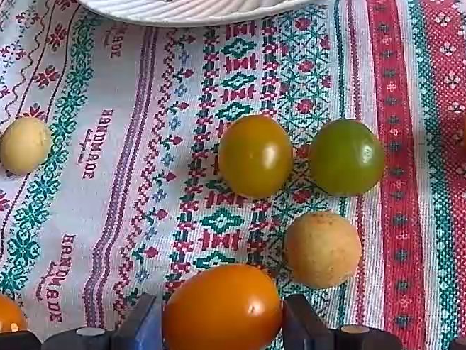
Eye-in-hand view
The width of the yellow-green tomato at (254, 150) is 1.1 in.
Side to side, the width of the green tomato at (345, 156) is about 1.1 in.
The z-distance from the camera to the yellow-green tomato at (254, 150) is 7.6 in.
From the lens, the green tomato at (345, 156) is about 7.1 in away.
